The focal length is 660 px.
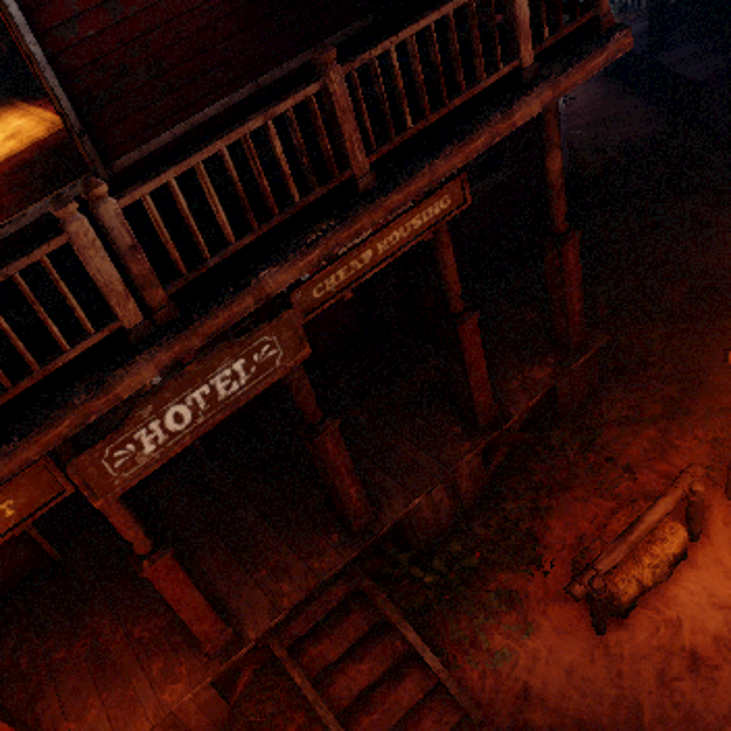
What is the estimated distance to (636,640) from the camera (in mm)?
7195

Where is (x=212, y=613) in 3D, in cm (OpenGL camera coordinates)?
(-159, -251, -667)

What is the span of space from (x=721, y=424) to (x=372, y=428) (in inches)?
164

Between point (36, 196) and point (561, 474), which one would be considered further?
point (561, 474)

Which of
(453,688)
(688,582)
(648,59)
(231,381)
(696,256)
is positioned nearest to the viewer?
(231,381)

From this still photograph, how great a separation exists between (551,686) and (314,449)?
331 centimetres

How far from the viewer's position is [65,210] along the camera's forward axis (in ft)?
12.6

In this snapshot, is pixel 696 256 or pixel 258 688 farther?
pixel 696 256

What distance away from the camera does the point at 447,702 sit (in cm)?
696

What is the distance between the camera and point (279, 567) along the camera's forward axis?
7527mm

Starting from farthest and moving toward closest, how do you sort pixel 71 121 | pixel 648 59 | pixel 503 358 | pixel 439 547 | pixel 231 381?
pixel 648 59 → pixel 503 358 → pixel 439 547 → pixel 71 121 → pixel 231 381

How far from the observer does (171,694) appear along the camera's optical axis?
22.0 ft

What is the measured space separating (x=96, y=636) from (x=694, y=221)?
11067 mm

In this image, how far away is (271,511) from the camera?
8128 mm

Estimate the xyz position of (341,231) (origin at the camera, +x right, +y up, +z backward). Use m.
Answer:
(-0.22, 1.04, -5.12)

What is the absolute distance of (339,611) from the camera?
24.2 ft

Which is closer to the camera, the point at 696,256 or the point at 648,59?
the point at 696,256

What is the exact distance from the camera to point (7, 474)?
13.6ft

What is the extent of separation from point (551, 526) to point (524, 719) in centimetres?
221

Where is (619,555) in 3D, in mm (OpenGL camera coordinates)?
(2396, -1833, -6938)

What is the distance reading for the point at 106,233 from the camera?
4.07 m

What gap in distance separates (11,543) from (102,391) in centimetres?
495

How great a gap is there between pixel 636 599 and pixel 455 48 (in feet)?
18.7
